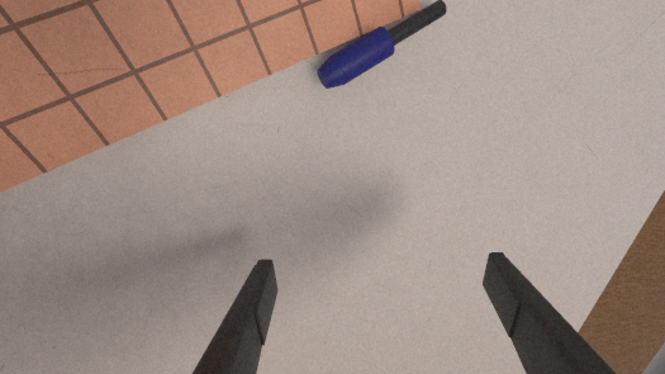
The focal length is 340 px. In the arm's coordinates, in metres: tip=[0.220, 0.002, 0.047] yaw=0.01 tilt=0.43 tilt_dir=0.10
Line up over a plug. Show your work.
Plug: pixel (374, 47)
Spot straight below the gripper: (329, 215)
Error right in the picture ≈ 0.018 m
Error up in the picture ≈ 0.075 m
Picture right, in the arm's axes = (cos(yaw), sin(yaw)) = (cos(0.01), sin(0.01)) = (1.000, 0.010)
Picture up, in the arm's axes = (-sin(yaw), cos(yaw)) = (-0.010, 1.000)
Move = error right × picture right + error up × picture up = 0.018 × (1.000, 0.010) + 0.075 × (-0.010, 1.000) = (0.017, 0.075) m
Goal = tip + move = (0.220, 0.002) + (0.017, 0.075) = (0.237, 0.077) m
Distance to move = √(0.017² + 0.075²) = 0.077 m
Already lined up (within 0.02 m)? 0.077 ≥ 0.02, so no
